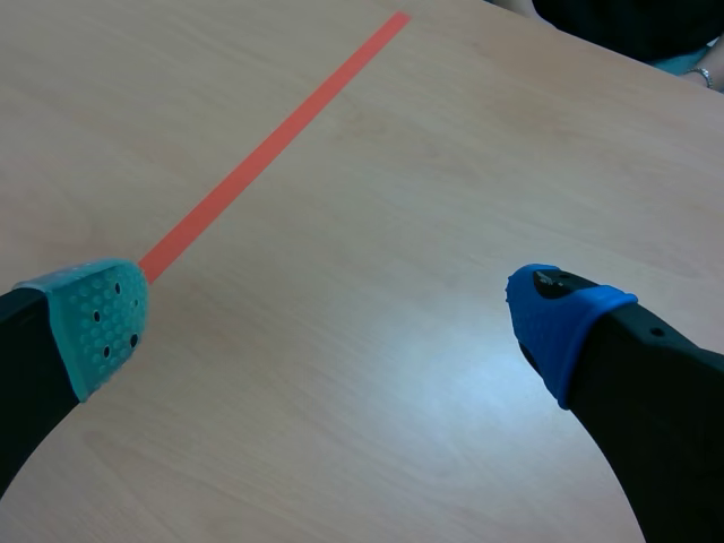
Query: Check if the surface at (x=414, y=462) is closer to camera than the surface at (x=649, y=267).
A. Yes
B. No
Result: A. Yes
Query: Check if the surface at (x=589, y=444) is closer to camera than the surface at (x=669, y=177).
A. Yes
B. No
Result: A. Yes
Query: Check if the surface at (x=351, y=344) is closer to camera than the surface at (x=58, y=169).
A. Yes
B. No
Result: A. Yes
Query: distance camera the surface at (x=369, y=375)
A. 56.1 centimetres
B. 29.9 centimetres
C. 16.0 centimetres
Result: B. 29.9 centimetres
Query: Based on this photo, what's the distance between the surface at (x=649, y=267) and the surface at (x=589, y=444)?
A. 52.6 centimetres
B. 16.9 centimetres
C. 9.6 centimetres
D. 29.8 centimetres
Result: B. 16.9 centimetres
